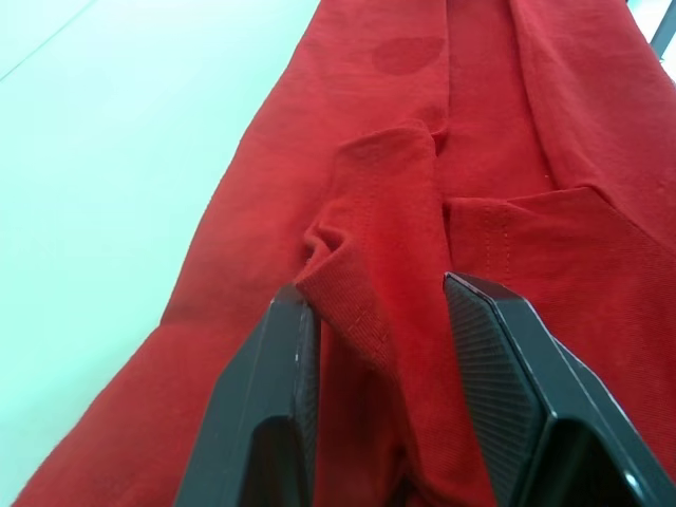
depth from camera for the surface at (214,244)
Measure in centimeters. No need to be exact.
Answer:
12
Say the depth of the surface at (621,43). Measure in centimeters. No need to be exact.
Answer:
18
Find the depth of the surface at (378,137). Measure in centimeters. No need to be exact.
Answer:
15
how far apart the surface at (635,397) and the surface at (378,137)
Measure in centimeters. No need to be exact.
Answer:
11
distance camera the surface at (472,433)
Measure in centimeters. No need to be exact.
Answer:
9
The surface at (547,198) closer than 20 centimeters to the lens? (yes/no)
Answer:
yes
